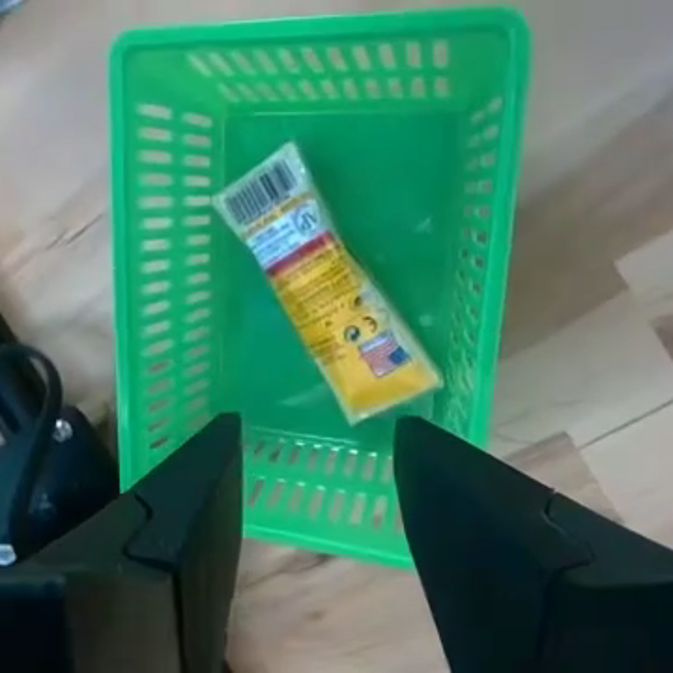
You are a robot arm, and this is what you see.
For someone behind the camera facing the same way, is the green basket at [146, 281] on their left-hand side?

yes

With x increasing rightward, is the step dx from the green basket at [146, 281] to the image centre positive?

yes

